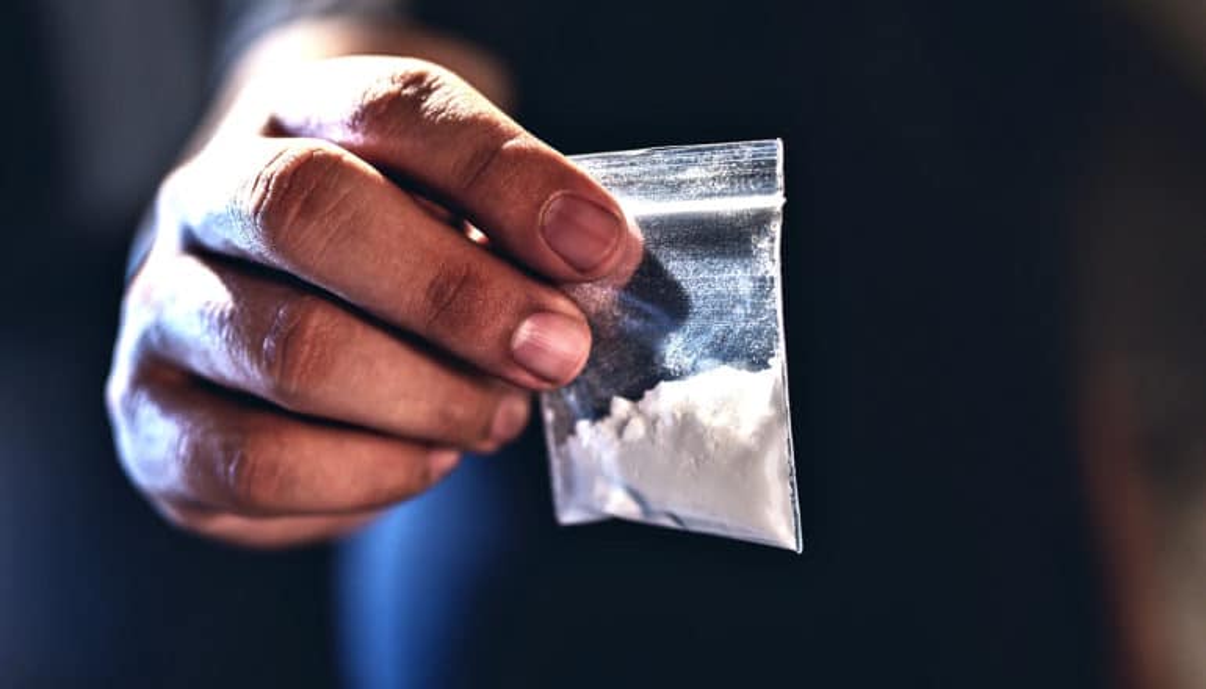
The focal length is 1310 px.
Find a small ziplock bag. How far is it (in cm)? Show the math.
Position in the image: (685, 354)
Opposite edges: (672, 526), (704, 147)
Size in pixels = √((704 − 672)² + (526 − 147)²) = 380 px
Real size ≈ 6.0 cm
Distance = focal length × real size / size in pixels = 1310 × 6.0 / 380 = 20.7 cm
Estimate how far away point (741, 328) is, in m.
0.204
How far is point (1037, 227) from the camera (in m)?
0.243
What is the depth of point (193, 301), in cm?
23.5
